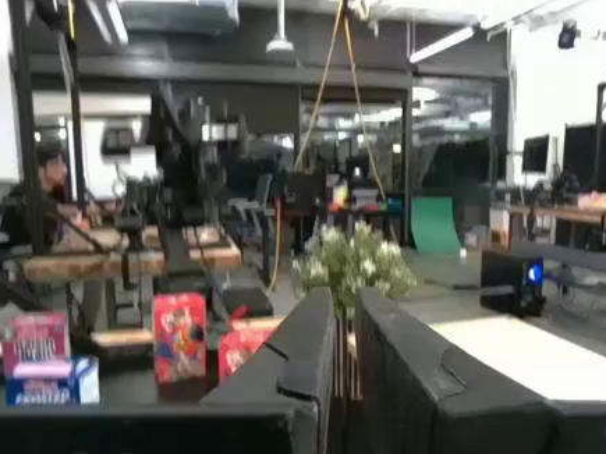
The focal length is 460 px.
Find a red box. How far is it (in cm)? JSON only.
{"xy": [179, 308], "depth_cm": 69.6}
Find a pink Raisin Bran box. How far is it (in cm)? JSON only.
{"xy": [36, 334], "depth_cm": 57.8}
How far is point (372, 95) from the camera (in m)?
5.81
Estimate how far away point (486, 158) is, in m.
6.02
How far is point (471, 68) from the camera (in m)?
5.89
